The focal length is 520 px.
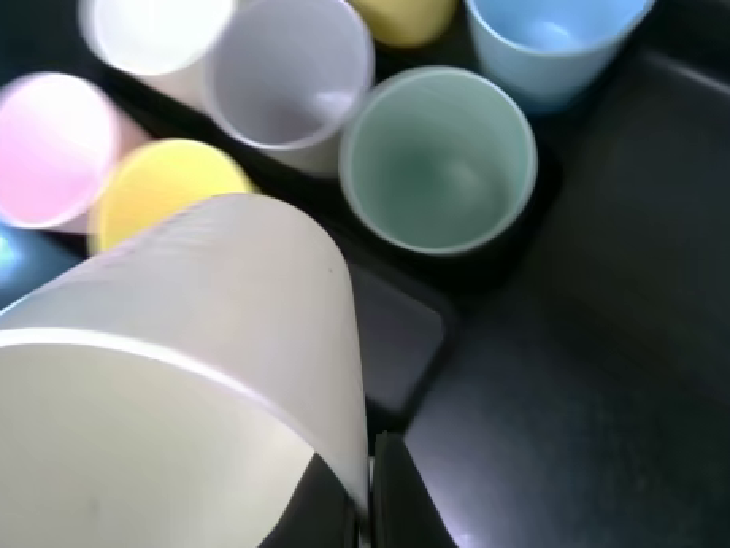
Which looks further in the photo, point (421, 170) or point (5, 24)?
point (5, 24)

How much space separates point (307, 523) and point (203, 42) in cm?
23.1

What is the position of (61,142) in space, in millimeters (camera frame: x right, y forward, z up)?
(-154, 260, 67)

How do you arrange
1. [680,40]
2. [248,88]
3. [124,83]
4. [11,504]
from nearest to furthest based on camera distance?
[11,504] → [248,88] → [680,40] → [124,83]

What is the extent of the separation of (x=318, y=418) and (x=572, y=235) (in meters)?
0.24

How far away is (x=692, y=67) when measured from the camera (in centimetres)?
27.7

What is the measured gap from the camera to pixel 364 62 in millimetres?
232

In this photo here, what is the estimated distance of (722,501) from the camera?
26.0 centimetres

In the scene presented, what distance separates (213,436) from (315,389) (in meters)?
0.06

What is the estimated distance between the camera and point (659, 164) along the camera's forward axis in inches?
10.99

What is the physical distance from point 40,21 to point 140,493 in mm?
356

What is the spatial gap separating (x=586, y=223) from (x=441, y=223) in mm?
78

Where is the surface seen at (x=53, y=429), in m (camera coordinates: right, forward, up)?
(-0.068, 0.112, -0.034)

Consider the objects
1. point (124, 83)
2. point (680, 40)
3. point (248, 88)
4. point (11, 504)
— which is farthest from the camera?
point (124, 83)

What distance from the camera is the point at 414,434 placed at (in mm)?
287

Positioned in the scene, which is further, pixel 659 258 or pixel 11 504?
pixel 659 258

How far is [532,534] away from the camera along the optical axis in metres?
0.27

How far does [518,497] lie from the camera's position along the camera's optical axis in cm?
27.6

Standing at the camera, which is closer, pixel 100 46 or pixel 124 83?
pixel 100 46

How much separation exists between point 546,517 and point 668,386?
9.3 cm

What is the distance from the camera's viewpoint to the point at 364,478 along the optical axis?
0.08 metres

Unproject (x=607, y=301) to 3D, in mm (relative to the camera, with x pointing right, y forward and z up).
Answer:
(129, 277, -14)

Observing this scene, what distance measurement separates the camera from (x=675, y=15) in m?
0.26
